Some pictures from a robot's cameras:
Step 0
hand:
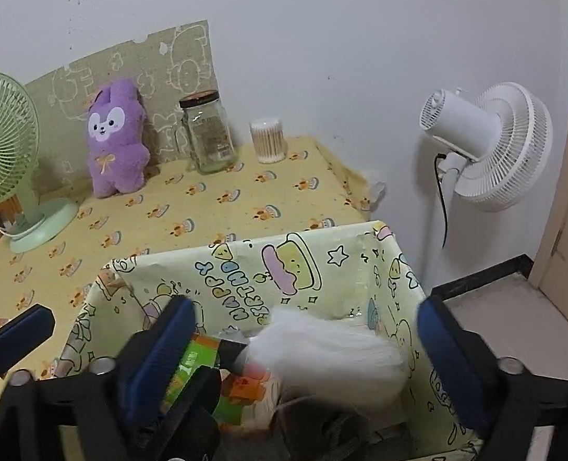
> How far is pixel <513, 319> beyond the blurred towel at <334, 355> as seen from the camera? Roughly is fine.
About 82 cm.
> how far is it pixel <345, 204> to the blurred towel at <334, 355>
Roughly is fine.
About 29 cm.
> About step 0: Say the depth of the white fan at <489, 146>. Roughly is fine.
About 52 cm.
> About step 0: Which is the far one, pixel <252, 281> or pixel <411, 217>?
Pixel <411, 217>.
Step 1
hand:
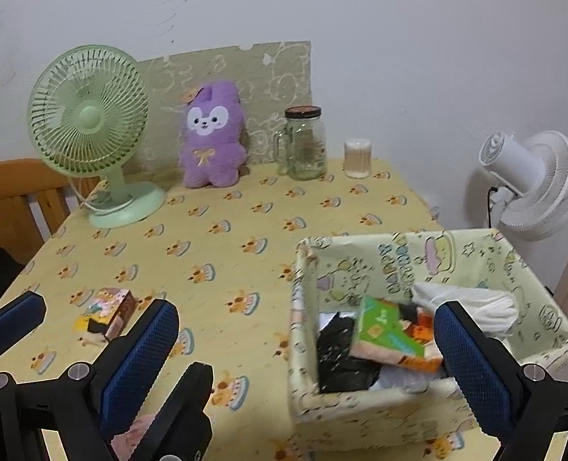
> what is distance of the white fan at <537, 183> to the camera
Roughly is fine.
About 57 cm.
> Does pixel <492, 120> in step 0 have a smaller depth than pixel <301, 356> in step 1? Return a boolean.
False
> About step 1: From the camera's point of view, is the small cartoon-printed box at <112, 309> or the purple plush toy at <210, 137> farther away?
The purple plush toy.
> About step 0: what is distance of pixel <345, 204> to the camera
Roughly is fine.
About 41 cm.
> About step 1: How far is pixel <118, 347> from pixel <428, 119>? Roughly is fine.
About 80 cm.
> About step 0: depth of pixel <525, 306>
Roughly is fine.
About 99 cm.
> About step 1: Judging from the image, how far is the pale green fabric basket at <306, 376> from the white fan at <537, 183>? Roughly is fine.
About 72 cm.
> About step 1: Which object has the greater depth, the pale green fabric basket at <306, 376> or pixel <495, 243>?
Pixel <495, 243>.
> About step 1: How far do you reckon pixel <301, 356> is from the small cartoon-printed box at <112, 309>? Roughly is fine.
About 25 cm.
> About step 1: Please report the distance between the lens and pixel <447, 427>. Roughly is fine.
About 18 cm.
